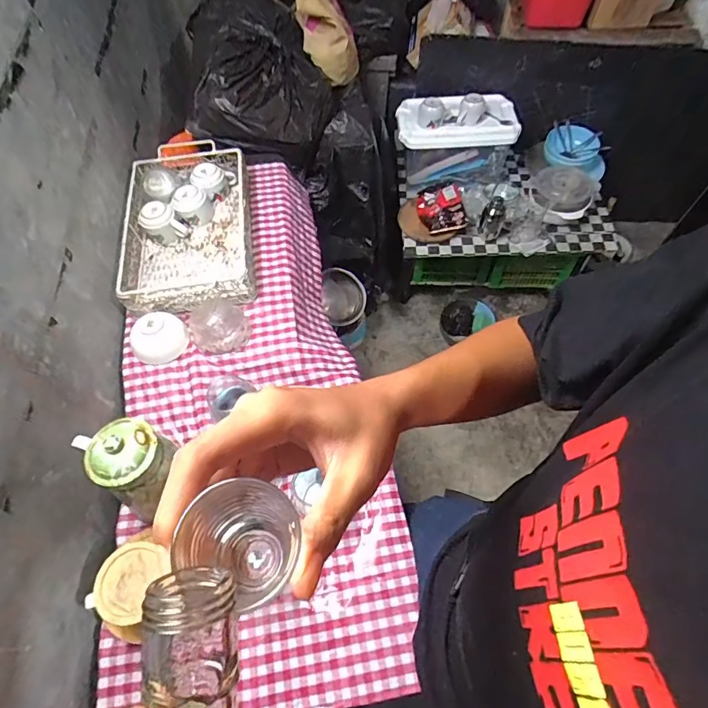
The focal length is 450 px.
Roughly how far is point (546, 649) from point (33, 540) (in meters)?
0.624

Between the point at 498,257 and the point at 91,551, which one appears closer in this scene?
the point at 91,551

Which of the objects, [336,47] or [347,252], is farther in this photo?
[347,252]

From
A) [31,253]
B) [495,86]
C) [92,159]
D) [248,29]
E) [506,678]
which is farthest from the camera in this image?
[495,86]

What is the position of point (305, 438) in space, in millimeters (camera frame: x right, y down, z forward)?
(-23, 40, 210)

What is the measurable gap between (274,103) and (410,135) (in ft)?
1.743

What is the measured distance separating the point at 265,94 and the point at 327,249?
0.507m

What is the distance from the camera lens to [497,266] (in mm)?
1643

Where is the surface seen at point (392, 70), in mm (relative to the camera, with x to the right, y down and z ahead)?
(136, -996, 1575)

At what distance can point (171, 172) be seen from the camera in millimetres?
1077

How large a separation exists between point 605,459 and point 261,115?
1.131 metres

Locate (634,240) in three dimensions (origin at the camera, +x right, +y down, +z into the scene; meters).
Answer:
(1.316, -0.534, 2.097)

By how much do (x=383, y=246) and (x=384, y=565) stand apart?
1157mm

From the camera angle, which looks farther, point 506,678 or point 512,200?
point 512,200

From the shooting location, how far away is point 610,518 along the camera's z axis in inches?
9.68

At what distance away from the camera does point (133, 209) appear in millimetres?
1023

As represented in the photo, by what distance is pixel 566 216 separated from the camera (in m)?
1.489

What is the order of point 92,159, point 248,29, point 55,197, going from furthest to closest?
1. point 248,29
2. point 92,159
3. point 55,197

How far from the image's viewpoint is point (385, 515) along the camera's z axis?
0.748 metres

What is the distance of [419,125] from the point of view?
148.1cm

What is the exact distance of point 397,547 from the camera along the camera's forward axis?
72.4cm

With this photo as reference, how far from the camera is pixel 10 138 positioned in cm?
67.0

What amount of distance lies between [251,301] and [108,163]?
1.466ft
